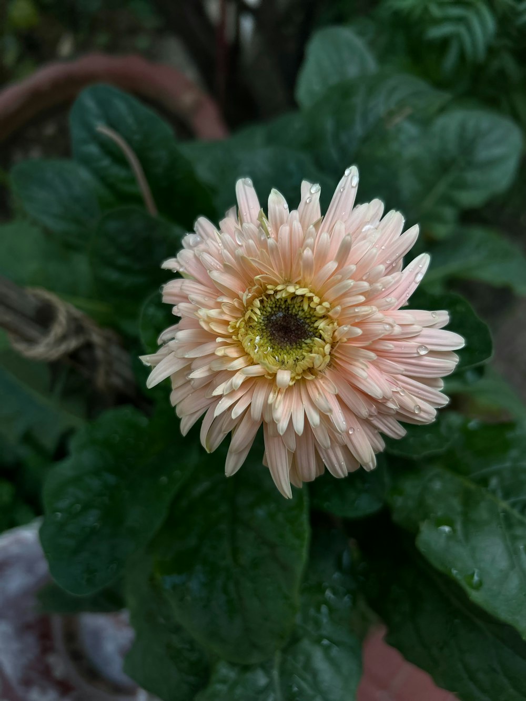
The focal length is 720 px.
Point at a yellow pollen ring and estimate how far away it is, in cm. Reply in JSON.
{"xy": [286, 331], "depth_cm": 21.5}
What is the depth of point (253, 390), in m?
0.205
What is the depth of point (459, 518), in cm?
25.2
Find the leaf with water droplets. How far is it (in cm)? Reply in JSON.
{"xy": [110, 495], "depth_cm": 25.7}
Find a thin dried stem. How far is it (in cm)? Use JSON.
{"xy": [133, 166], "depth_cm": 29.2}
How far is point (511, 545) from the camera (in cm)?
24.3
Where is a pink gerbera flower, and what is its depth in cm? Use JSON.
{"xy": [303, 332], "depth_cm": 21.5}
